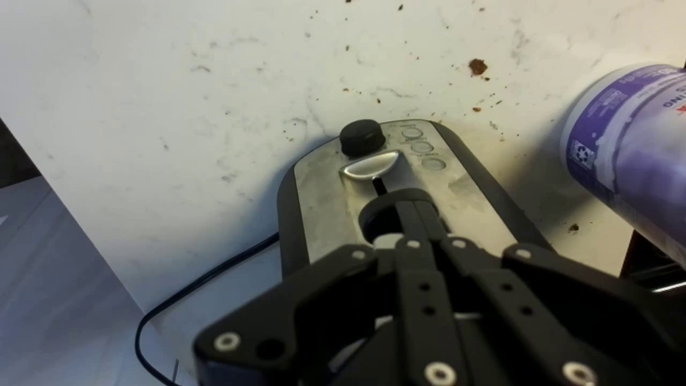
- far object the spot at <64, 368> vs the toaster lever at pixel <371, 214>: spot at <64, 368>
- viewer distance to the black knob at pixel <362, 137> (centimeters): 24.2
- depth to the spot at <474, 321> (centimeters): 9.6
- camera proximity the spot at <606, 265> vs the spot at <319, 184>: spot at <319, 184>
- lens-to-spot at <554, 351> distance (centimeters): 7.4
